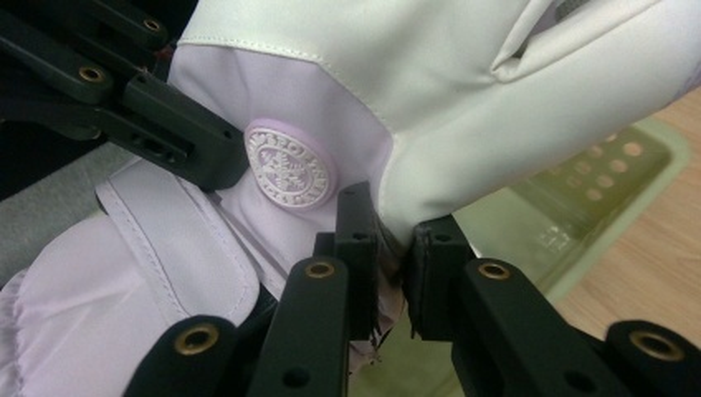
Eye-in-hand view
Where along the depth axis is the spot at [425, 353], counting from the camera, in centimeters? No need to be exact.
Estimated at 23 cm.

What's the range from the camera to the spot at [440, 356], in centimeters? No need to be exact.
That's 22 cm.

Report the point-to-point distance between the spot at [665, 239] and the spot at [425, 353]. (Unit: centimeters) No need to be exact.
18 cm or so.

What's the depth to the spot at [407, 369], in centimeters? No need to be exact.
The camera is 22 cm from the spot at [407, 369].

What's the z-distance of the spot at [665, 239] from the camera, in centimeters? No need to be exact.
It's about 24 cm away.

